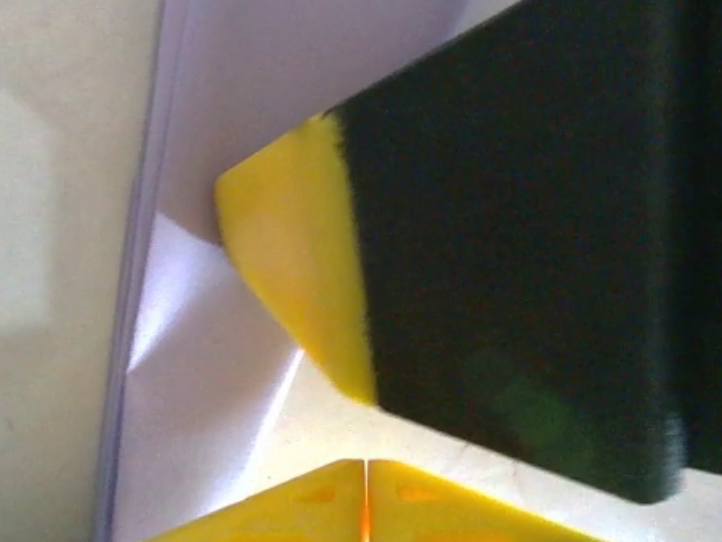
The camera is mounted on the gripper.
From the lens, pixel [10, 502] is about 0.087m away.
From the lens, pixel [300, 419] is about 0.116m away.
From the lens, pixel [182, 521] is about 0.103m away.
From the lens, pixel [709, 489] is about 0.233m away.
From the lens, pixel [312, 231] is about 0.074m away.
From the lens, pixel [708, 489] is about 0.232m away.
